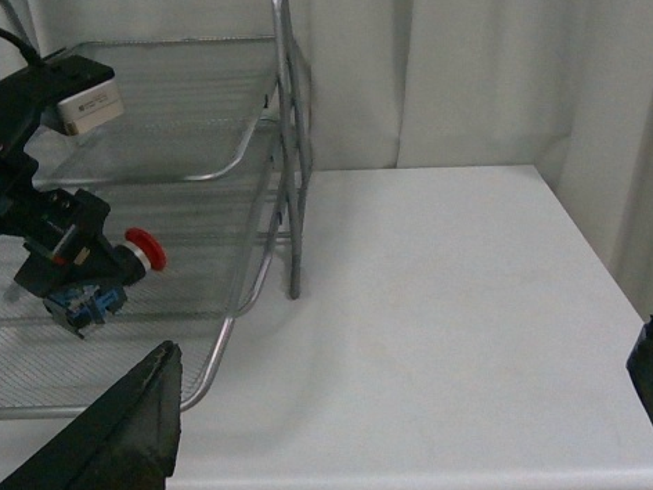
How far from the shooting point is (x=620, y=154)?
62.9 cm

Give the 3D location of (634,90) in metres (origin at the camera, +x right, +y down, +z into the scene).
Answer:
(0.341, -0.171, 0.592)

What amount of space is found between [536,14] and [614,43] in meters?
0.092

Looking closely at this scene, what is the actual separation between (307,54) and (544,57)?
0.925 feet

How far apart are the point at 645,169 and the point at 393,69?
34.3 centimetres

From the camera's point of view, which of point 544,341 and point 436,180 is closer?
point 544,341

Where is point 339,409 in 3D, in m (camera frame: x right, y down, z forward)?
(0.010, 0.122, 0.416)

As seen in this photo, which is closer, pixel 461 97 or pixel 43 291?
pixel 43 291

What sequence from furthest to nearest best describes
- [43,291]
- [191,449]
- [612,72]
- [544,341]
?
[612,72] → [544,341] → [191,449] → [43,291]

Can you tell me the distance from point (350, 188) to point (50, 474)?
63.3 cm

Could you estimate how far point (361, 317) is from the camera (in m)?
0.499

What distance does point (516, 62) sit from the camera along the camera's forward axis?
0.643 metres

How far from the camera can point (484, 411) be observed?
407 millimetres

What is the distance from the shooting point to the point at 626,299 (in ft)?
1.652

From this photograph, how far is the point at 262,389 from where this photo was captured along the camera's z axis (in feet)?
1.428

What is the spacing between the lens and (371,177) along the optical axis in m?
0.715

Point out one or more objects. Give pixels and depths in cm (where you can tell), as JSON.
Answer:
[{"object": "rack", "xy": [277, 89]}, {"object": "button", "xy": [105, 283], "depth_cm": 35.6}]

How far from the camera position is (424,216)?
2.086 ft
